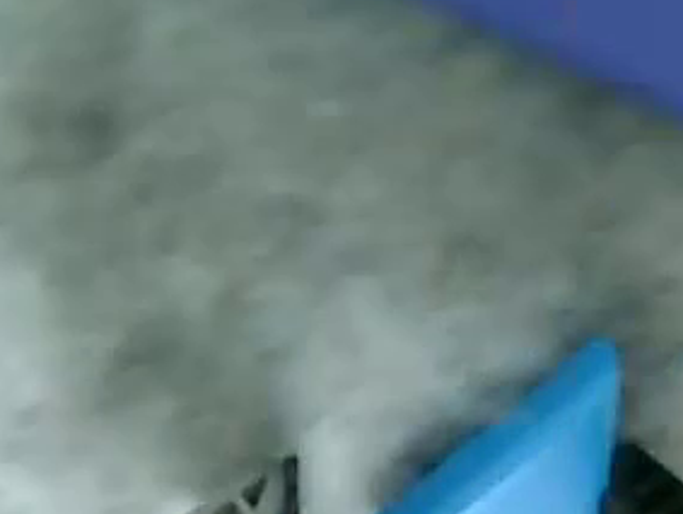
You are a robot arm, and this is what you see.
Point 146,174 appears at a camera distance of 10 centimetres.
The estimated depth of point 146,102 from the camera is 10 centimetres.
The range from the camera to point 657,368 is 11 centimetres.
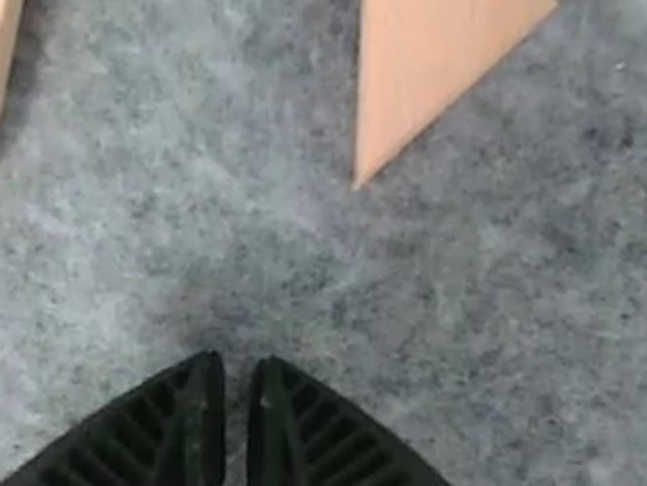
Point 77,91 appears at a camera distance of 12 centimetres.
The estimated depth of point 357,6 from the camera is 12 centimetres.
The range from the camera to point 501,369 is 13 centimetres.
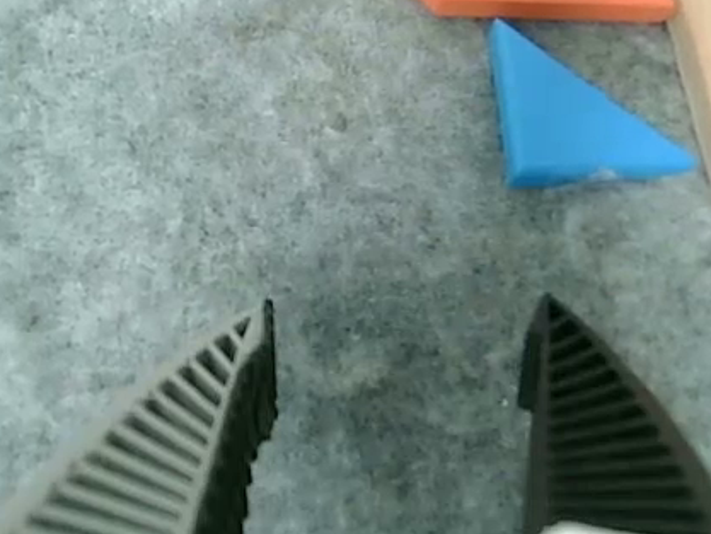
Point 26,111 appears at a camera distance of 16 centimetres.
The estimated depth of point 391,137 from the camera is 16 centimetres.
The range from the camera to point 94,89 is 16 centimetres.
